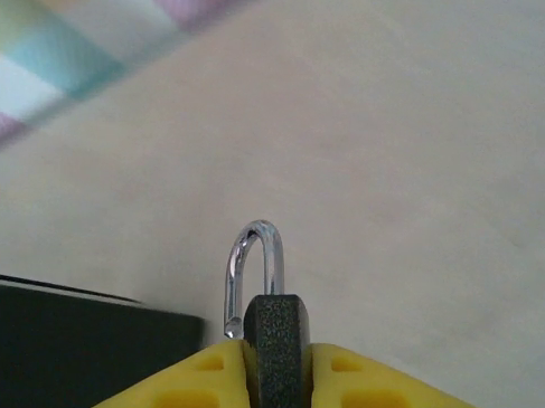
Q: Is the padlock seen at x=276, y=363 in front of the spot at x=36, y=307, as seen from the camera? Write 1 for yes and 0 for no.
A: 1
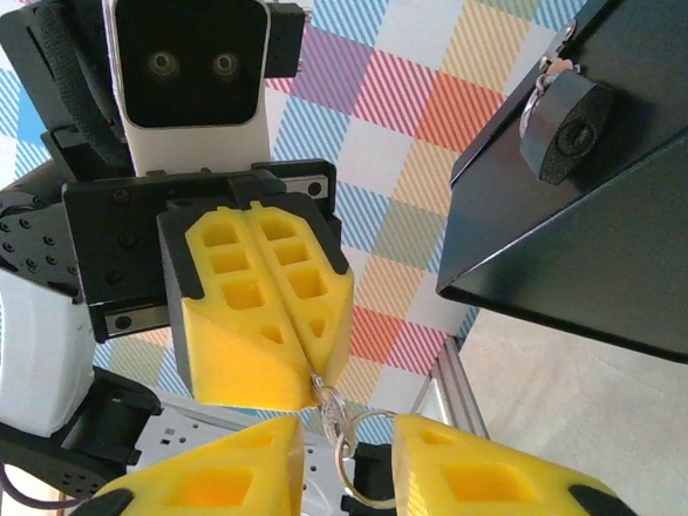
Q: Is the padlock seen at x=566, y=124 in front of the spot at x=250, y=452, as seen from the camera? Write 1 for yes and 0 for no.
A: 0
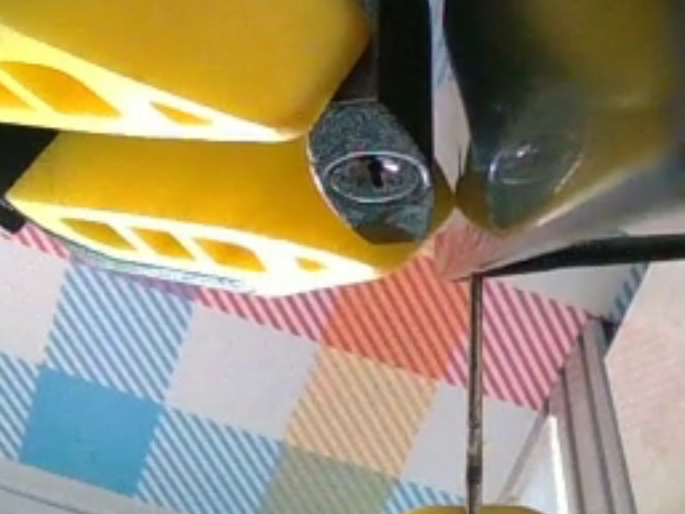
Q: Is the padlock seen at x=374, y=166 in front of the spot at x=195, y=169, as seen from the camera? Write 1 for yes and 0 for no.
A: 1
